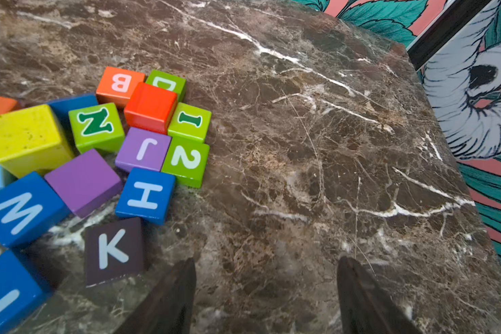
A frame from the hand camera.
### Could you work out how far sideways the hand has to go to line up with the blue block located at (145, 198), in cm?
Looks like 7.8 centimetres to the left.

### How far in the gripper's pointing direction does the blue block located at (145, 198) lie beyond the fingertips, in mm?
The blue block located at (145, 198): 56 millimetres.

